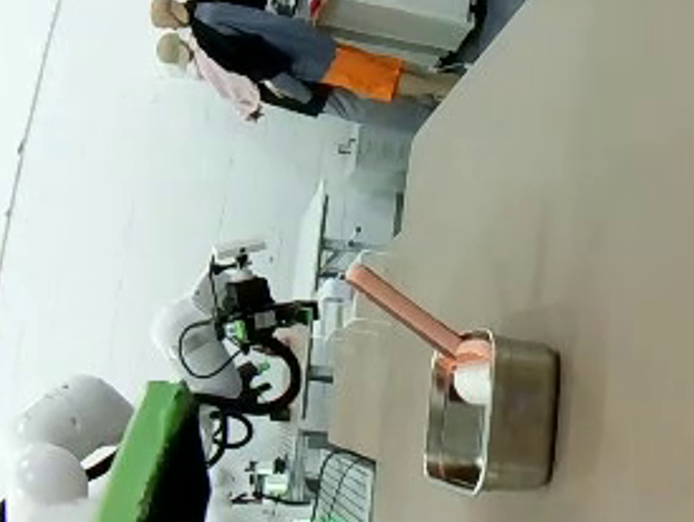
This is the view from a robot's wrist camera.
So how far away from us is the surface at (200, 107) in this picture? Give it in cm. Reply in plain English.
From where the picture was taken, the surface at (200, 107) is about 505.5 cm away.
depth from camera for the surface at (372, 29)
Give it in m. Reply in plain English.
The depth of the surface at (372, 29) is 4.262 m.
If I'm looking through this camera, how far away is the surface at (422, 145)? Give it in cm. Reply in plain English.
The camera is separated from the surface at (422, 145) by 128.3 cm.
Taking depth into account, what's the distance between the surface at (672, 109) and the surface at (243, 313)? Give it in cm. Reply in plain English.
Taking depth into account, the surface at (672, 109) and the surface at (243, 313) are 86.6 cm apart.
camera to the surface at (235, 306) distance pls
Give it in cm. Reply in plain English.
In camera coordinates, the surface at (235, 306) has a depth of 131.5 cm.
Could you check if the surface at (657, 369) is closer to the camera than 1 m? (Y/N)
Y.
